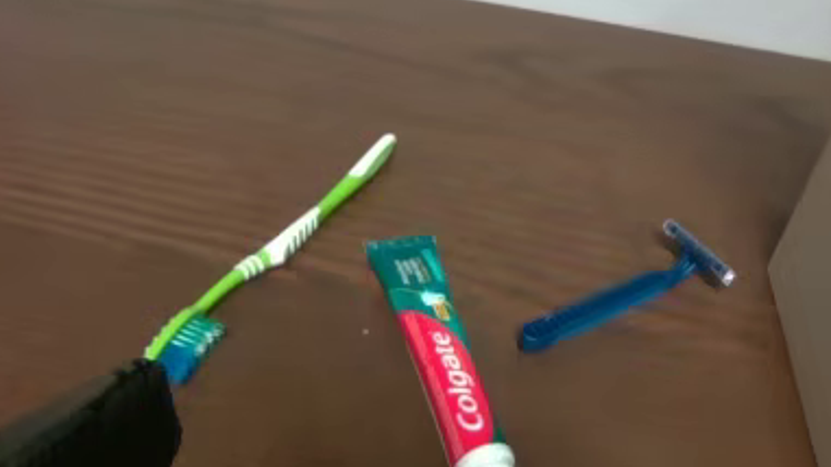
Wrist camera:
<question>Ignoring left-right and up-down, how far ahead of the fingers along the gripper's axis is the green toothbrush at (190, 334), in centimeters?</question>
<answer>About 14.5 centimeters along the axis.</answer>
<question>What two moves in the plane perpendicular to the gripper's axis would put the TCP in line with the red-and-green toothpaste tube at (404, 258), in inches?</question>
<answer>Shift 1.6 inches to the left and 4.7 inches down.</answer>
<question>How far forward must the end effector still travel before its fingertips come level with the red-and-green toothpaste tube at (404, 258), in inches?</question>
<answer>About 7.7 inches, forward only.</answer>
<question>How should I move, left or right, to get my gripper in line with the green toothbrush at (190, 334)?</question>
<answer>Left, that's it.</answer>
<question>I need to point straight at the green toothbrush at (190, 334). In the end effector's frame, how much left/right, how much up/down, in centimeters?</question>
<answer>The in-plane displacement from the gripper axis to the green toothbrush at (190, 334) amounts to 11.9 centimeters to the left and 11.8 centimeters down.</answer>
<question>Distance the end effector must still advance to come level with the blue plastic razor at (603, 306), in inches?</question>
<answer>Roughly 7.4 inches.</answer>
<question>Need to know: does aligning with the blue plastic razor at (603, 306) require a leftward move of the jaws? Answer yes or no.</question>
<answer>No</answer>
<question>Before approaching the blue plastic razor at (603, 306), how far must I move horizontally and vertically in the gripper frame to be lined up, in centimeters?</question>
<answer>The alignment correction needed for the blue plastic razor at (603, 306) in the end effector's frame is 5.0 centimeters to the right and 13.8 centimeters down.</answer>
